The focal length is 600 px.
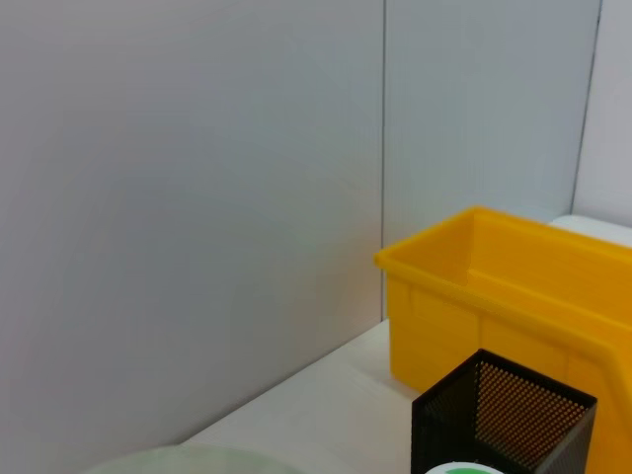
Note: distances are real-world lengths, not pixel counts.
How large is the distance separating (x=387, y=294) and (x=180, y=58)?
0.24 m

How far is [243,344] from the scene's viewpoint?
48.6 centimetres

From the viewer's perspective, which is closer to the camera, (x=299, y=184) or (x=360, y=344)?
(x=299, y=184)

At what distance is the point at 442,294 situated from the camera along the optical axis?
43.8 centimetres

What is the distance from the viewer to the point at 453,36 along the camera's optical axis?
22.21 inches

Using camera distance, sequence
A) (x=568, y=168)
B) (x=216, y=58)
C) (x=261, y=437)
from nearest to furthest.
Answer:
(x=216, y=58)
(x=261, y=437)
(x=568, y=168)

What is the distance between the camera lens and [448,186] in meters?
0.63

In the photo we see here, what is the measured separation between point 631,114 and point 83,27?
686 millimetres

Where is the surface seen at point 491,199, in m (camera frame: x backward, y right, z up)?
(-0.700, 0.210, 0.047)

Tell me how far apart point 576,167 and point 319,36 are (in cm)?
53.2

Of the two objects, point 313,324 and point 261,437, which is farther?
point 313,324

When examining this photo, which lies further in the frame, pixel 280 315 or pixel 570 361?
pixel 280 315

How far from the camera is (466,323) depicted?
1.412 ft

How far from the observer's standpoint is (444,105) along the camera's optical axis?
1.922 feet

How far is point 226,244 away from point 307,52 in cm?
15.5

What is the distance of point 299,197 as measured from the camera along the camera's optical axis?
484mm

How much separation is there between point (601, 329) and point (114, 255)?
0.38 metres

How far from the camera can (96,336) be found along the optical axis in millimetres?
392

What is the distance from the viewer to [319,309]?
54.0 centimetres

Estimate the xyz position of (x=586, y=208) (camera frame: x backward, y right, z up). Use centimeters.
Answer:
(-85.0, 38.6, 4.4)

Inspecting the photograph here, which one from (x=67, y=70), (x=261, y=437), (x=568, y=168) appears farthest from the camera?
(x=568, y=168)

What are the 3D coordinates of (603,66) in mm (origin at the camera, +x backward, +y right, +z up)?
(-772, 374, 221)

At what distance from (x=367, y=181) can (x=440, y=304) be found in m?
0.14
